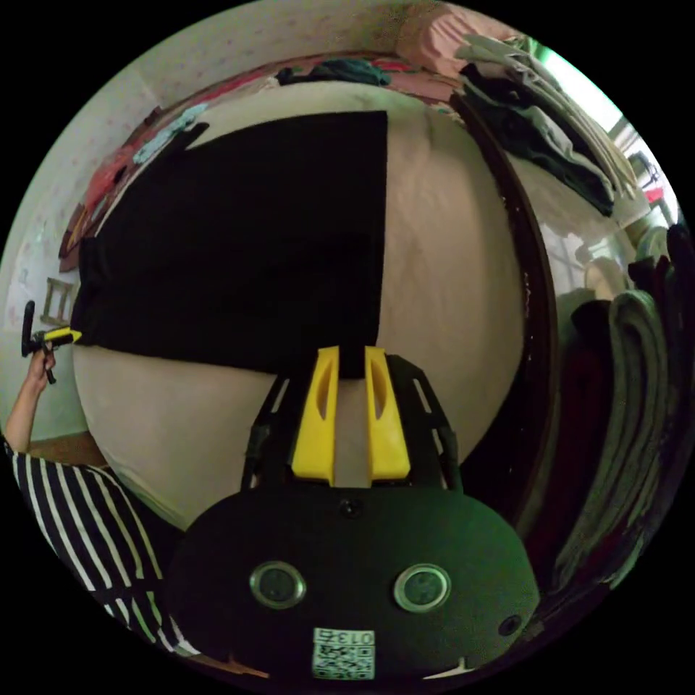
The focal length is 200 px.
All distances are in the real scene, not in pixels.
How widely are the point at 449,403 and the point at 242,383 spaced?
0.682 ft

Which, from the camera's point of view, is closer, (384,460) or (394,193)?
(384,460)

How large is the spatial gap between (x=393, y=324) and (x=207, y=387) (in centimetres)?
20.6

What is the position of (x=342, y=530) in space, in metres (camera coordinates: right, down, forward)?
(-0.002, 0.044, 0.039)

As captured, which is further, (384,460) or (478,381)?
(478,381)

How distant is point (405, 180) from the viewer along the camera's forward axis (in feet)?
0.622

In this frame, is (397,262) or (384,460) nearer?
(384,460)

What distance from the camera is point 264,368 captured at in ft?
0.609

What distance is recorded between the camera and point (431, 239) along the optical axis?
185 mm

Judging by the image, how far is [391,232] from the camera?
7.36 inches

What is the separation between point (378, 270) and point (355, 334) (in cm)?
6.7

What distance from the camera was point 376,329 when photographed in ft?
0.606

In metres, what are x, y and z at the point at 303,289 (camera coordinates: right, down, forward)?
(-0.043, -0.060, 0.185)

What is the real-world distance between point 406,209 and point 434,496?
24.8cm

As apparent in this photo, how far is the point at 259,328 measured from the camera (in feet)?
0.609

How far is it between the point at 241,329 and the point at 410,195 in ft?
0.786

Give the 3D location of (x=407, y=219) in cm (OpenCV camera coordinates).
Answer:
(6.4, -14.4, 18.7)

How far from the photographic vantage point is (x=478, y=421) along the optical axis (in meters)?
0.176

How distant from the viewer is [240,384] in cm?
18.7

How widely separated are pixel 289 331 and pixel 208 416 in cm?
13.4

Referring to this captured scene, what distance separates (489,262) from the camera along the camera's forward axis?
0.181 metres
